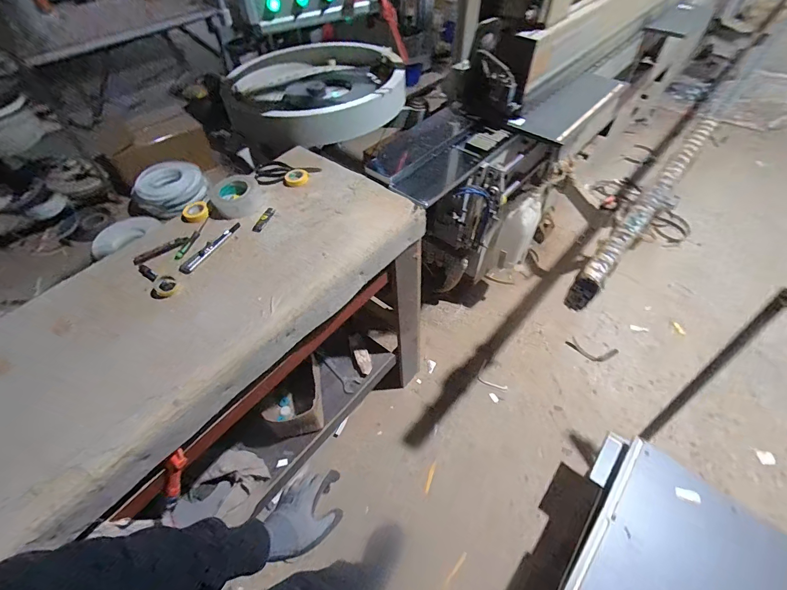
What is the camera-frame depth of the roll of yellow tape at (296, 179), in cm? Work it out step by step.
Edges: (283, 177), (309, 177)
Physical size across the view ~ 7.4 cm
Apparent size = 309 - 283 = 26 px
Focal length ~ 360 px
Distance from the camera = focal length * physical size / apparent size = 360 * 7.4 / 26 = 102.5 cm
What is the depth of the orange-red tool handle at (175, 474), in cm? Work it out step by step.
Edges: (179, 447), (165, 509)
Physical size across the view ~ 12.5 cm
Apparent size = sqrt((179 - 165)**2 + (509 - 447)**2) = 64 px
Distance from the camera = focal length * physical size / apparent size = 360 * 12.5 / 64 = 70.3 cm
